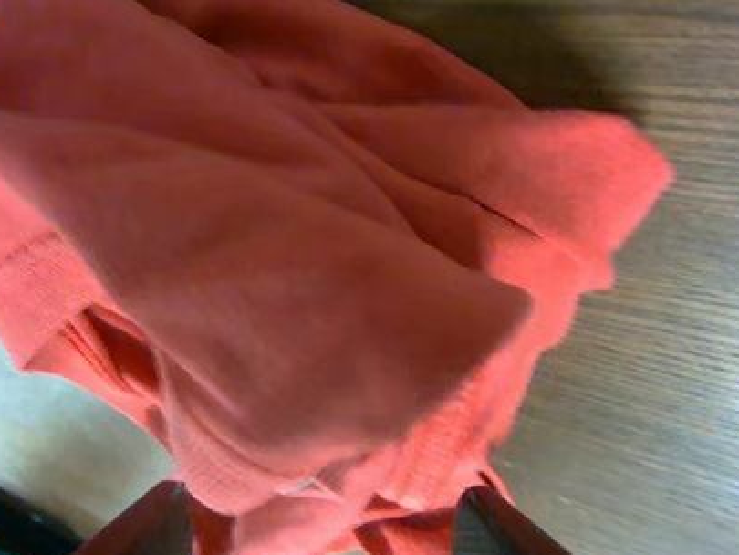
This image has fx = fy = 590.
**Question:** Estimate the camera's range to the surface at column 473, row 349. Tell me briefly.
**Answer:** Looking through the camera, the surface at column 473, row 349 is about 9.0 cm away.

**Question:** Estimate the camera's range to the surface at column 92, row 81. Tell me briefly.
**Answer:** Looking through the camera, the surface at column 92, row 81 is about 12.4 cm away.

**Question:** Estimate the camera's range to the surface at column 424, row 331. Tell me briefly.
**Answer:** Looking through the camera, the surface at column 424, row 331 is about 9.2 cm away.

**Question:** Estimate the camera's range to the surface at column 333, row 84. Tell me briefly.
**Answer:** Looking through the camera, the surface at column 333, row 84 is about 14.8 cm away.

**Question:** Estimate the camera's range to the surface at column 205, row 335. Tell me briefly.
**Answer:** Looking through the camera, the surface at column 205, row 335 is about 9.5 cm away.

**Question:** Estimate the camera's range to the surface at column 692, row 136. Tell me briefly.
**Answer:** Looking through the camera, the surface at column 692, row 136 is about 13.6 cm away.

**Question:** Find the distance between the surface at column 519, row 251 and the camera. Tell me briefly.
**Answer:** The camera sees the surface at column 519, row 251 at a depth of 12.2 cm.

